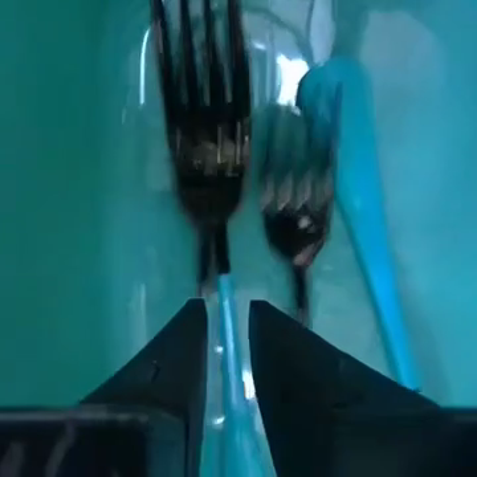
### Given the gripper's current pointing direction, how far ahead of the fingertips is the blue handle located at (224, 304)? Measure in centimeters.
3.1 cm

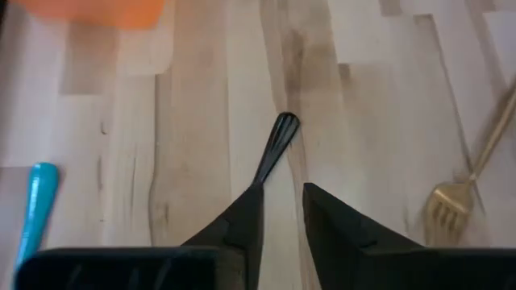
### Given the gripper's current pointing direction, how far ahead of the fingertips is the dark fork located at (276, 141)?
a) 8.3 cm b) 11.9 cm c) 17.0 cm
a

